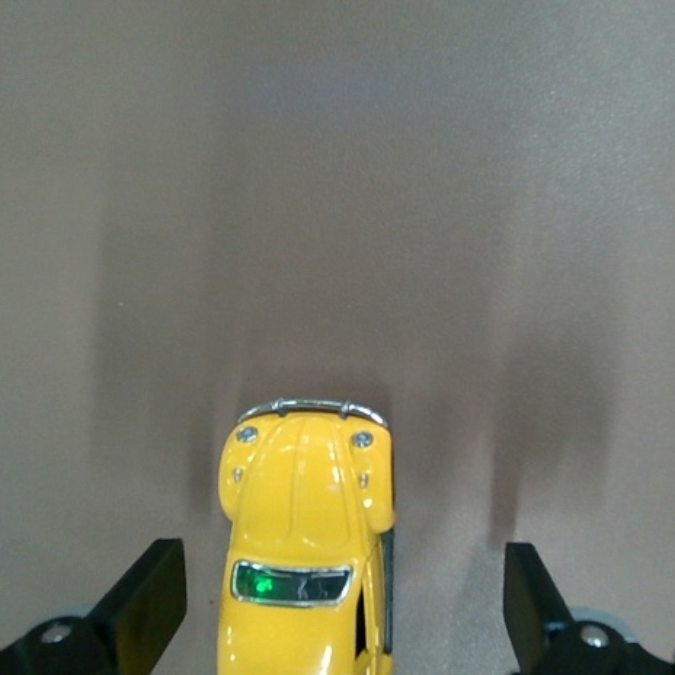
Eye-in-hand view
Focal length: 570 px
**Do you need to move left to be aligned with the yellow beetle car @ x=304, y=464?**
yes

